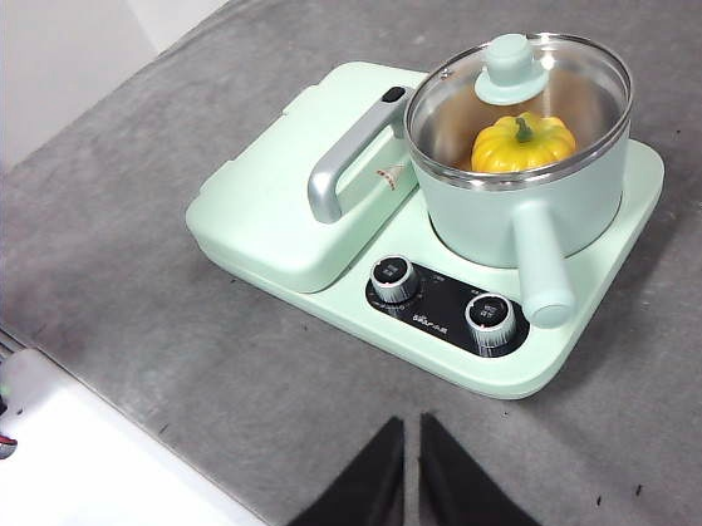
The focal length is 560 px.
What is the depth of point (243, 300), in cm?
54.5
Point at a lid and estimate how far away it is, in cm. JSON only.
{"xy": [563, 75], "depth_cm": 41.3}
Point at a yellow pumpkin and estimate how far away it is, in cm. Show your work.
Pixel: (529, 141)
Endpoints: (472, 153), (568, 130)
Apparent span = sqrt((568 - 472)**2 + (153 - 130)**2) = 99 px
Real span ~ 7.3 cm
Depth = focal length * real span / apparent span = 560 * 7.3 / 99 = 41.3 cm
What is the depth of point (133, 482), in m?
0.452
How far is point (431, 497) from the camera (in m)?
0.100
